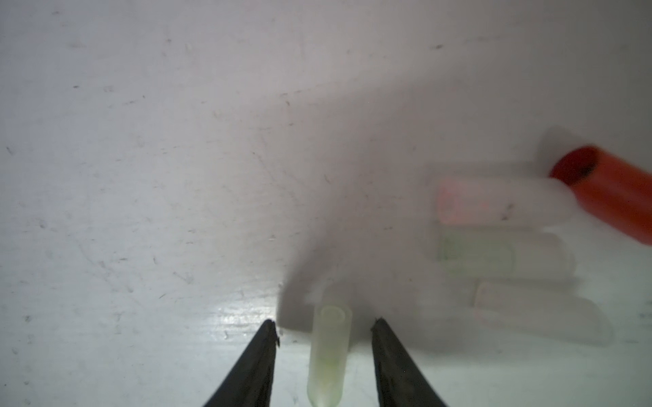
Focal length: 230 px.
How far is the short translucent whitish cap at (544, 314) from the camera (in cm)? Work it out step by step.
Actual size ~ 1.8 cm
Opposite edges: (541, 335), (549, 290)
Apparent size = sqrt((549 - 541)**2 + (335 - 290)**2) = 46 px
Depth = focal length * actual size / apparent size = 230 * 1.8 / 46 = 9.0 cm
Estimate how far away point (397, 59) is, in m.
0.08
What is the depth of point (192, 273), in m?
0.10
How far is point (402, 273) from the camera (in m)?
0.09
